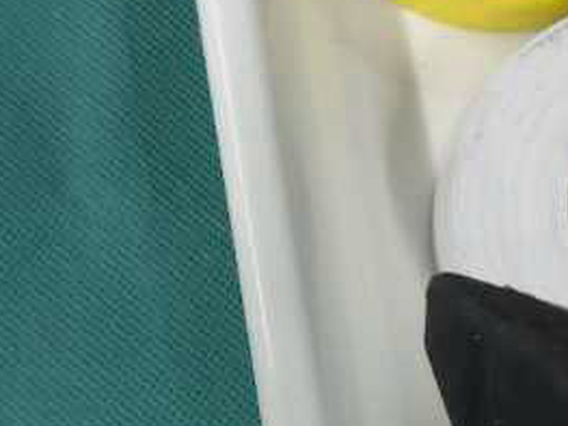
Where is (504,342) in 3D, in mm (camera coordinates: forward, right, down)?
(128, 20, 12)

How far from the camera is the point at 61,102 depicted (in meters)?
0.259

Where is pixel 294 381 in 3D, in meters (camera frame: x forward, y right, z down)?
(0.206, 0.002, 0.025)

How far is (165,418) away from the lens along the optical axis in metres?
0.246

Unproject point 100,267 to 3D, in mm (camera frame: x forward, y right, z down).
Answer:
(252, -33, 10)

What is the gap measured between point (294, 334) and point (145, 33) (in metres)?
0.080

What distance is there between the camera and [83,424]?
0.245 metres

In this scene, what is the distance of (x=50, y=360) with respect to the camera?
0.812 feet

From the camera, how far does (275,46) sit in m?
0.222

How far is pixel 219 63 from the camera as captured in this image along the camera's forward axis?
0.218 meters

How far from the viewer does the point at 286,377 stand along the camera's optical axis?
20.6 cm

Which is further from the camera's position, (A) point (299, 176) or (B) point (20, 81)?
(B) point (20, 81)

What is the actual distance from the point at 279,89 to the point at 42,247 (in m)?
0.060

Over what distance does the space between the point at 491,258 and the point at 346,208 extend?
0.027 m

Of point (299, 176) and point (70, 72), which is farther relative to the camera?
point (70, 72)

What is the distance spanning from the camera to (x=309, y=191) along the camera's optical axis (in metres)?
0.242

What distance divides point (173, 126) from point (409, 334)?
0.188 feet

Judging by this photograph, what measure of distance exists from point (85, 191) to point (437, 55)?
0.070 meters

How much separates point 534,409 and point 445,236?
0.130 metres

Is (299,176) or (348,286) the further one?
(348,286)

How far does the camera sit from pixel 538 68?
247mm
